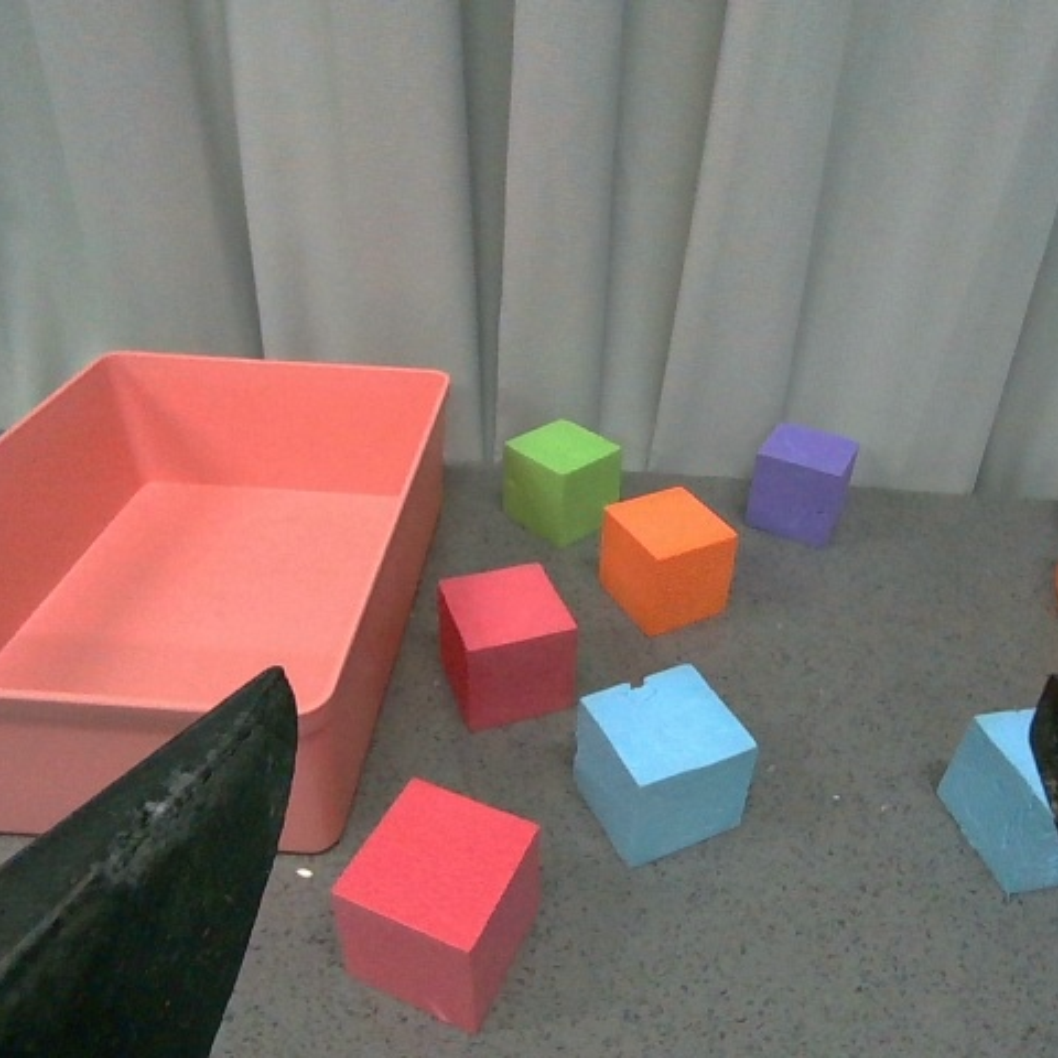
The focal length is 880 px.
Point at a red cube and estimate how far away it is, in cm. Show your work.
Pixel: (505, 622)
Opposite edges: (495, 569), (523, 719)
Size in the image = √((523 - 495)² + (719 - 569)²) = 153 px
True size ≈ 8.2 cm
Depth = focal length × true size / size in the image = 880 × 8.2 / 153 = 47.2 cm
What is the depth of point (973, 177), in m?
0.576
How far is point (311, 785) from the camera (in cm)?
36.8
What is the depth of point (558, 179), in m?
0.579
